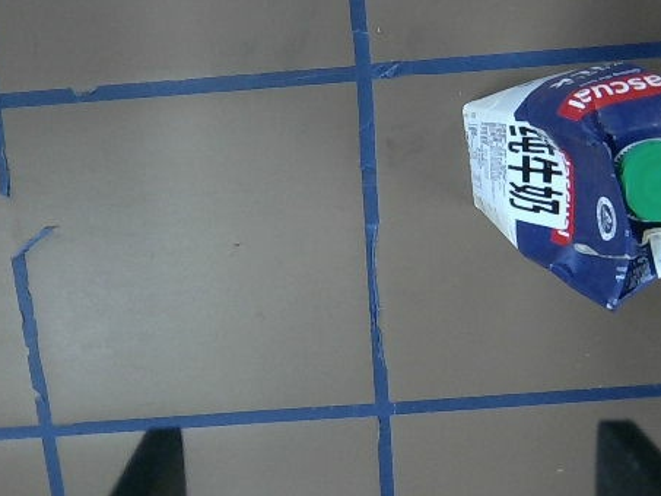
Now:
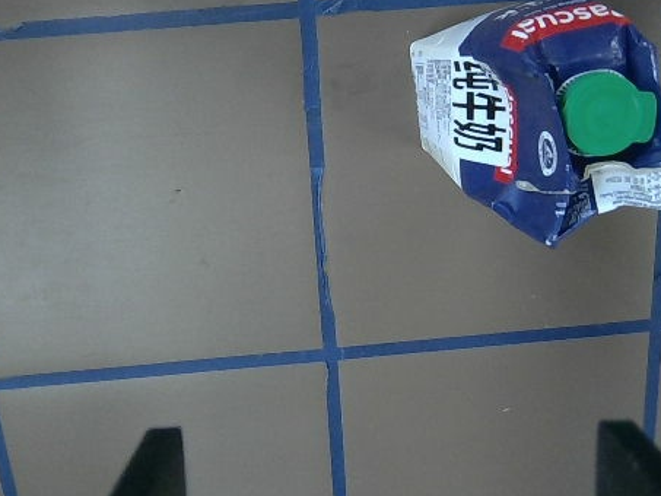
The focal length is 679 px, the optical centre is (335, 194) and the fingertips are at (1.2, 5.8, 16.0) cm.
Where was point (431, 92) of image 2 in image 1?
[485, 153]
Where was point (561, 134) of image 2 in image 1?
[620, 201]
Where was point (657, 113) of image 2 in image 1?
out of view
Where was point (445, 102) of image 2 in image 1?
[500, 164]
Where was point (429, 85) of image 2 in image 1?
[483, 146]
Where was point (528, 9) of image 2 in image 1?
[584, 78]
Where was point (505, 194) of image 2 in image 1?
[563, 256]
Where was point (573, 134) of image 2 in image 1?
[631, 200]
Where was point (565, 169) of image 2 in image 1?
[624, 235]
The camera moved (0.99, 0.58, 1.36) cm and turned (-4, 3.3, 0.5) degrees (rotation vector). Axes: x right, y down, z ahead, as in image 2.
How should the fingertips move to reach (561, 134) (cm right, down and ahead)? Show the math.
Same point in image 1: (620, 201)
Lens distortion: small
With the camera's turn undone = (620, 201) rotated by (4, -3.3, -0.5) degrees = (575, 152)
Parallax in y = 152 - 134 = 18 px
Pixels from centre = 152 - 194 = -42 px
Depth = (focal length · move down - pixels from centre · move ahead) / parallax = (679 · 0.58 - (-42) · 1.36) / 18 = (393.82 - (-57.12)) / 18 = 450.94 / 18 = 25.1 cm
Right of the camera = (x - centre x) · depth / focal length = (561 - 335) · 25.1 / 679 = 8.4 cm
Down from the camera = (y - centre y) · depth / focal length = (134 - 194) · 25.1 / 679 = -2.2 cm
From the fingertips = (right, down, depth) - fingertips = (8.4, -2.2, 25.1) - (1.2, 5.8, 16.0) = (7.2, -8.0, 9.1) cm
If I closed now, would that point be between the fingertips? no
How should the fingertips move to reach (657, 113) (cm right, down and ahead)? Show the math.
Same point in image 1: out of view, so can't triangulate
Estimated depth ≈ 25.4 cm
Right of the camera = (x - centre x) · depth / focal length = (657 - 335) · 25.4 / 679 = 12.0 cm
Down from the camera = (y - centre y) · depth / focal length = (113 - 194) · 25.4 / 679 = -3.0 cm
From the fingertips = (right, down, depth) - fingertips = (12.0, -3.0, 25.4) - (1.2, 5.8, 16.0) = (10.8, -8.8, 9.4) cm
If I closed now, would that point be between the fingertips? no
